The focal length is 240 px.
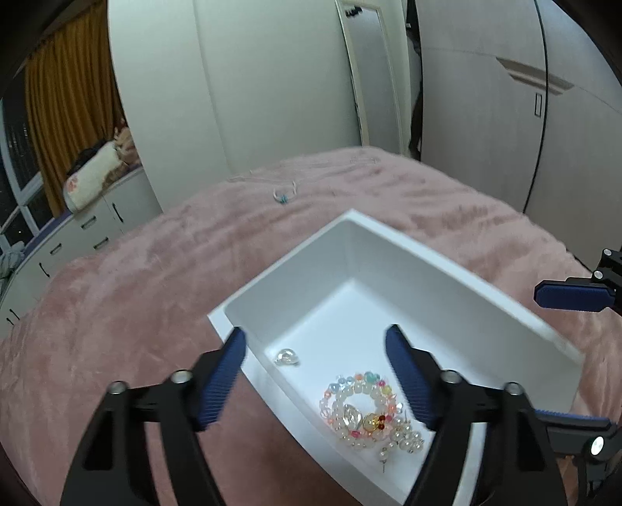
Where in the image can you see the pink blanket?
(136, 304)

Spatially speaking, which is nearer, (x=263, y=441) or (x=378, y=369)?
(x=263, y=441)

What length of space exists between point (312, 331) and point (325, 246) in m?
0.101

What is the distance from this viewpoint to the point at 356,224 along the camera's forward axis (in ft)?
0.791

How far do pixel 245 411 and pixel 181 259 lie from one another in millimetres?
290

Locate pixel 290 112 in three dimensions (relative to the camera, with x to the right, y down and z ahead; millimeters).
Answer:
(-117, -807, 1042)

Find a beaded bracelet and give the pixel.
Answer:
[360, 407]

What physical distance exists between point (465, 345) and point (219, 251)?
0.379m

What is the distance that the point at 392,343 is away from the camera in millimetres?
103

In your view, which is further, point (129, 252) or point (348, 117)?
point (348, 117)

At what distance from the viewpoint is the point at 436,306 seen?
8.27 inches

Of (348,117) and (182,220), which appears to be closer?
(182,220)

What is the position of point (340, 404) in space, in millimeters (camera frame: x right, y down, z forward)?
(27, 134, 207)

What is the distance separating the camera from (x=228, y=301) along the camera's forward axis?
200 mm

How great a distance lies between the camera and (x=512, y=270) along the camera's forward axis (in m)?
0.252

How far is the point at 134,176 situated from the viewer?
976mm

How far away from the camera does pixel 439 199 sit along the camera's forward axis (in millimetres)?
399

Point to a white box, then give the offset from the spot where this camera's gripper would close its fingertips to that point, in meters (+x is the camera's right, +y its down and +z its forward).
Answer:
(447,269), offset (0.114, -0.034, 0.048)

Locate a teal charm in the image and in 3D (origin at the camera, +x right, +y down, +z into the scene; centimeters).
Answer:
[283, 200], at (-5.7, -13.1, 44.7)

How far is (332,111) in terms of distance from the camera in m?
1.158
